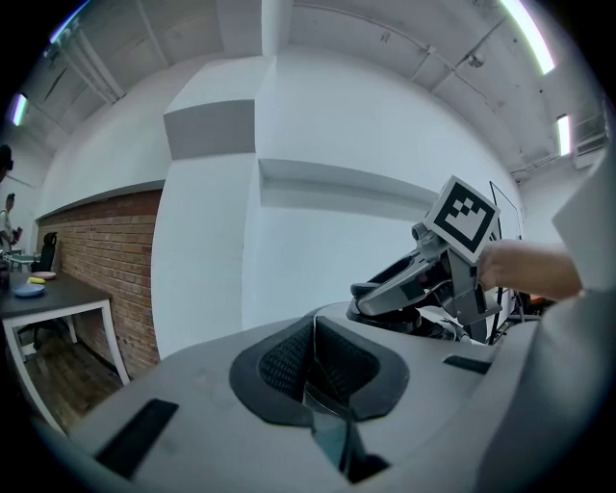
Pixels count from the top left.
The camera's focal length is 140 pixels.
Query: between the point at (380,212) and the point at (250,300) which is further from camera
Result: The point at (380,212)
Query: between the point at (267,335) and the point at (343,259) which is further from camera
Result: The point at (343,259)
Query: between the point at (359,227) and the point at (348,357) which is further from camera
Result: The point at (359,227)
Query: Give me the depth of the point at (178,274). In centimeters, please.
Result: 40.0 cm
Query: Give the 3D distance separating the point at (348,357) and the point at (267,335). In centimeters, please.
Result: 4.7 cm
